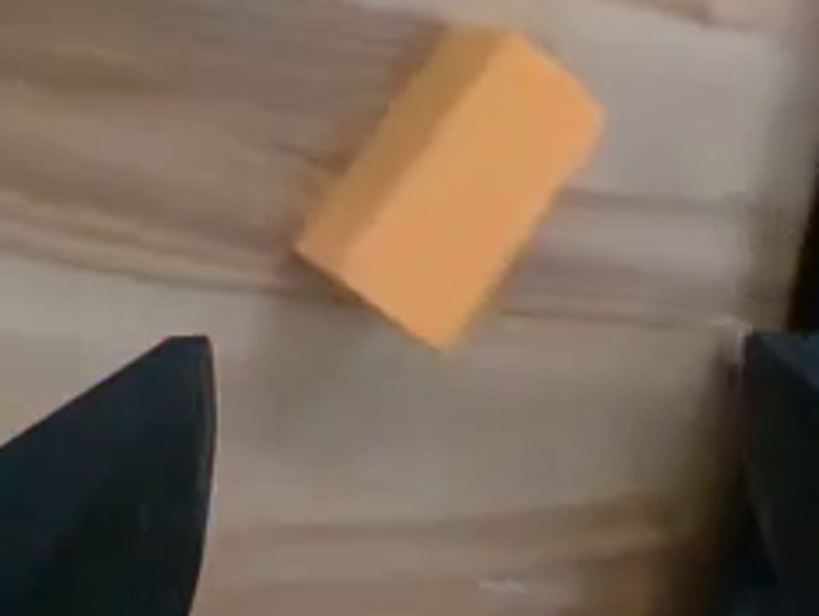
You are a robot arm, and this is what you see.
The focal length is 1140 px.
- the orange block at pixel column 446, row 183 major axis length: 6.2 centimetres
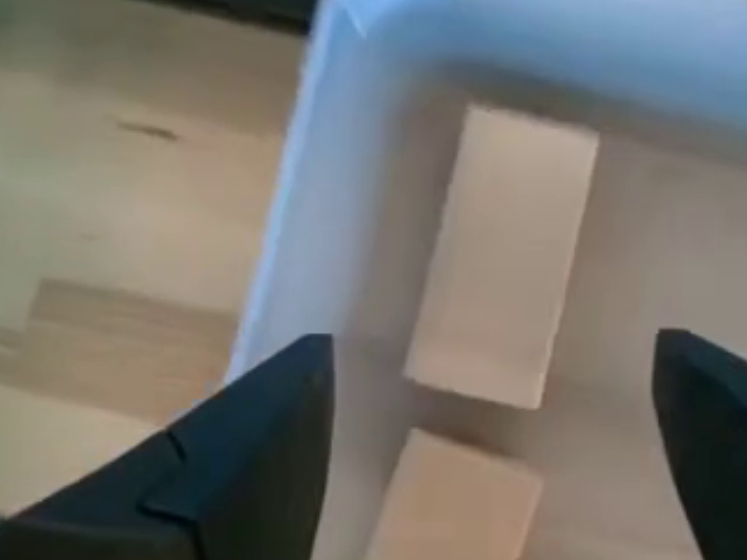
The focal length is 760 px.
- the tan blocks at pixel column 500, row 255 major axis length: 6.2 centimetres
